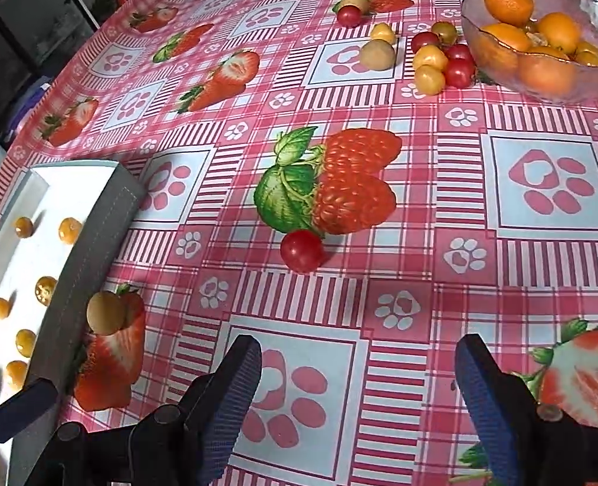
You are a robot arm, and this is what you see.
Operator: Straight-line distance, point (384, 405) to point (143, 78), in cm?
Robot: 44.3cm
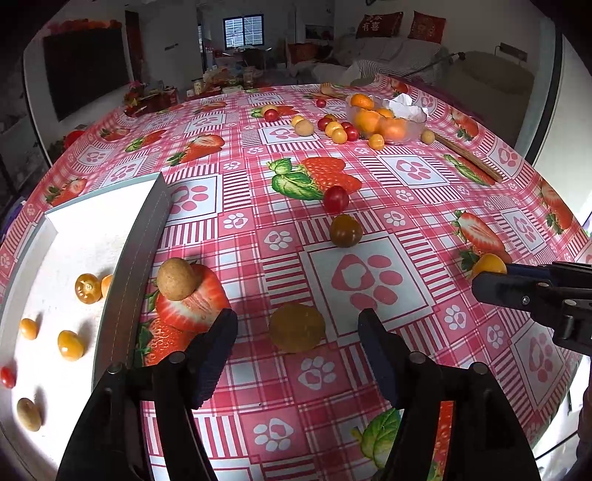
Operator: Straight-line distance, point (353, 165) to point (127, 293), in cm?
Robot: 23.8cm
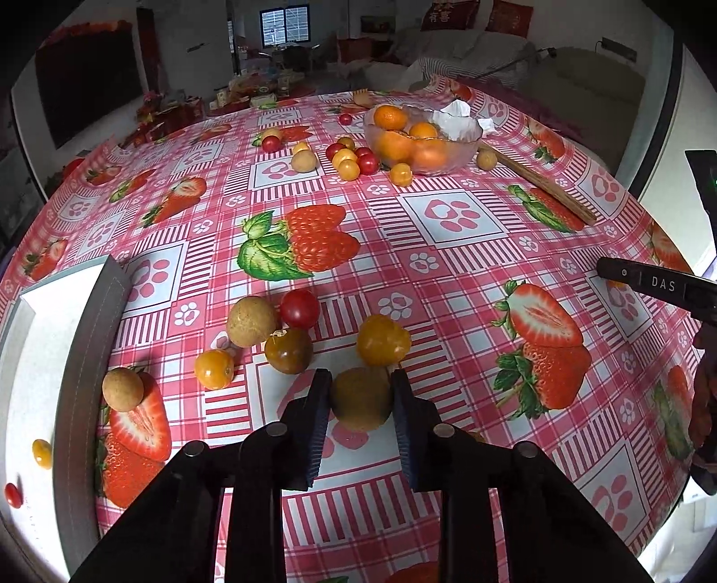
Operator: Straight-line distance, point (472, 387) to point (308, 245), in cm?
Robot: 13.7cm
